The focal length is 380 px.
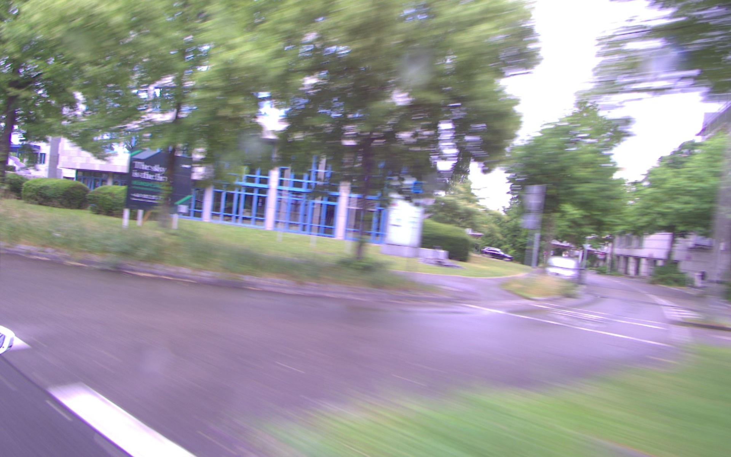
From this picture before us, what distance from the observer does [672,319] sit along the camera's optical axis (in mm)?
12883

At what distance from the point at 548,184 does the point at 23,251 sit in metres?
18.8

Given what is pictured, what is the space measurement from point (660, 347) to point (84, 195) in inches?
1321

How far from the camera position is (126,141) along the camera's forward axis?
990 cm

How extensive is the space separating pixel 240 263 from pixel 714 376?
369 inches

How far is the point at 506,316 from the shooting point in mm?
9656

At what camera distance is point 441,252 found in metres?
20.8

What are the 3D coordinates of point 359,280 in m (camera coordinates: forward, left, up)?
(10.35, 0.21, -1.11)

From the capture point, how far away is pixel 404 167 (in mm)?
13047

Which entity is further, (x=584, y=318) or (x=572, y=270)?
(x=572, y=270)

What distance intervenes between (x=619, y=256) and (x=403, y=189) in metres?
58.9

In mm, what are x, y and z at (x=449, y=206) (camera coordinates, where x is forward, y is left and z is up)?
(28272, -6226, 2332)

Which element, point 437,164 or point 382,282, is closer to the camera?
point 382,282

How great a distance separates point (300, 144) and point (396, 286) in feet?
22.1

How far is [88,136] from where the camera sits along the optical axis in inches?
393

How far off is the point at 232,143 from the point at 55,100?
908 centimetres

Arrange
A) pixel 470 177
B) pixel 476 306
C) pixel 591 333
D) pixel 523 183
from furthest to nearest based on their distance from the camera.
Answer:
pixel 523 183 > pixel 470 177 > pixel 476 306 > pixel 591 333

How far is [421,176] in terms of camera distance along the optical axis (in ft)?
41.0

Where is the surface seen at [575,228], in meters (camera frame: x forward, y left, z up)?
(26.71, -14.78, 0.71)

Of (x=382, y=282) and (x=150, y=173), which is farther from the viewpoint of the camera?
(x=150, y=173)

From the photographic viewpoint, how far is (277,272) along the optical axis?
986 cm

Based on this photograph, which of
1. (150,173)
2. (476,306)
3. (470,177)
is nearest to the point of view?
(476,306)

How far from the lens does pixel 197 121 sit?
951 cm
